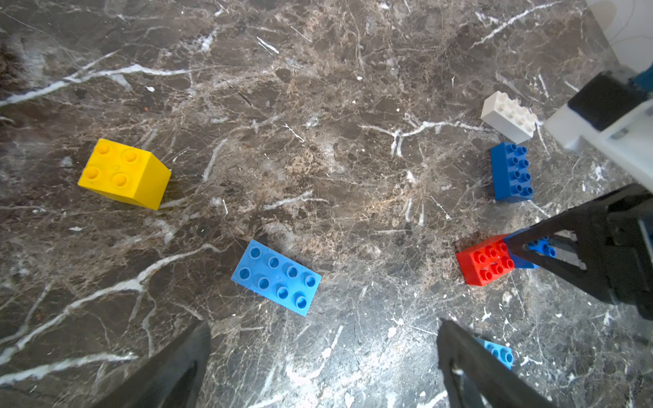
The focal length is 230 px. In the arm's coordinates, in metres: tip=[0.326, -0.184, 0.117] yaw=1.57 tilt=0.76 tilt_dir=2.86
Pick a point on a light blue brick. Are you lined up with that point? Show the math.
Light blue brick: pixel (276, 277)
Where the gripper would land, going straight down: (295, 304)
Gap right in the image: about -0.016 m
Gap up in the image: about 0.019 m
Image right, in the arm's axes = (cos(yaw), sin(yaw)) = (cos(1.57), sin(1.57)) = (0.001, 1.000)
Image up, in the arm's axes = (-sin(yaw), cos(yaw)) = (-1.000, 0.001)
Move = gap right * image right + gap up * image up = -0.016 * (0.001, 1.000) + 0.019 * (-1.000, 0.001) = (-0.019, -0.016) m
Goal = tip + move = (0.326, -0.184) + (-0.019, -0.016) = (0.307, -0.200) m
Length of the move = sqrt((-0.019)^2 + (-0.016)^2) = 0.025 m
Lined up (within 0.02 m)? 0.025 >= 0.02, so no
